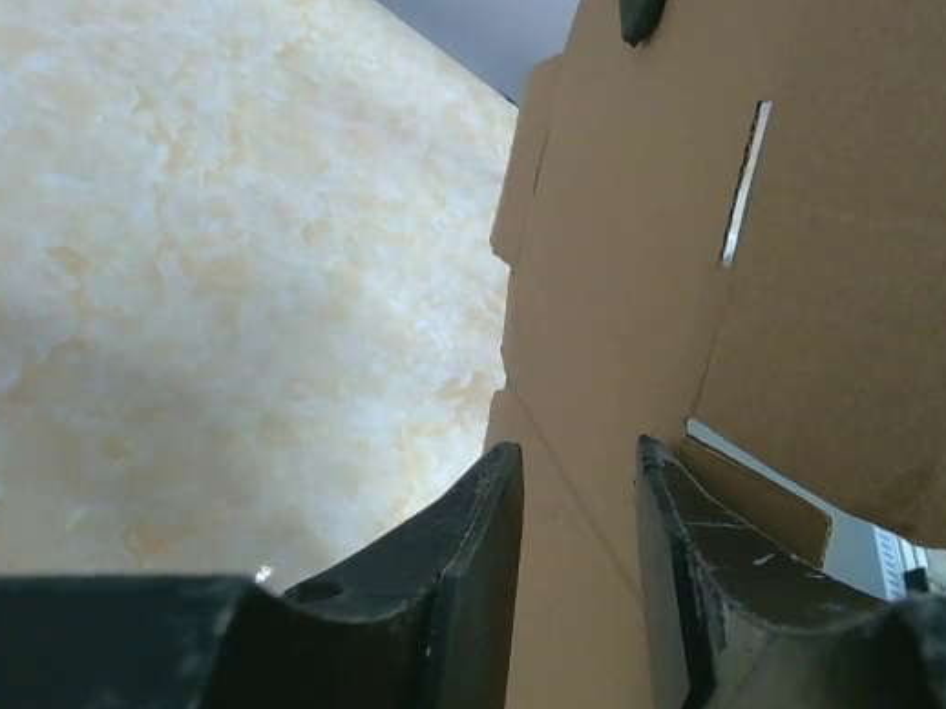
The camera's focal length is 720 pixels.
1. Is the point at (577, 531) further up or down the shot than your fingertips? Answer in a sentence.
The point at (577, 531) is further down in the shot.
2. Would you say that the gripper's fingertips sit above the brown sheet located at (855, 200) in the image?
No.
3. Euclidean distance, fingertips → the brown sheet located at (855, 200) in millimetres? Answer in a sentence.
The distance separating the brown sheet located at (855, 200) from the fingertips is 75 mm.
